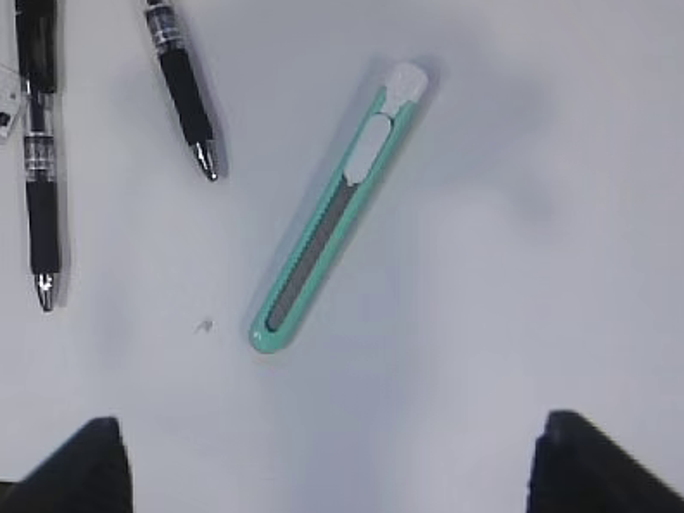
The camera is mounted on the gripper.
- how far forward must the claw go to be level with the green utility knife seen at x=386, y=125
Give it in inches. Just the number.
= 8.6
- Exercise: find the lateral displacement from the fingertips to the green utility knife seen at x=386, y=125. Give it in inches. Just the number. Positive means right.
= +1.1
